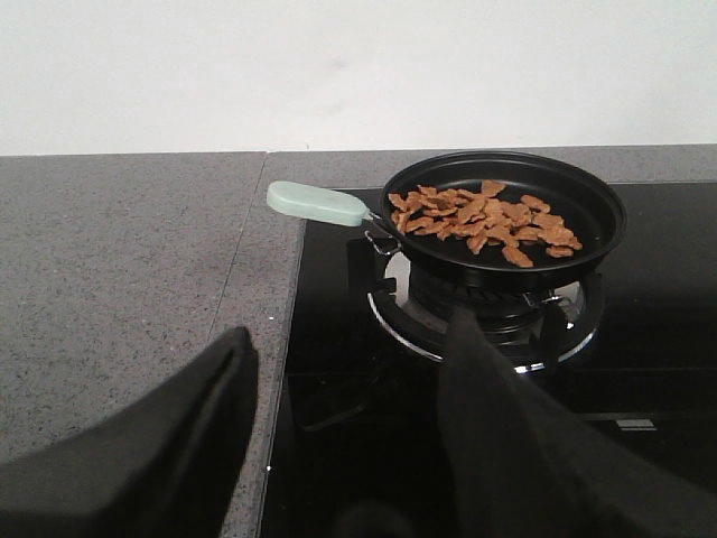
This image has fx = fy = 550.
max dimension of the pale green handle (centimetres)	6.6
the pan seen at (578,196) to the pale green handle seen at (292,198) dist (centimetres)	22.5
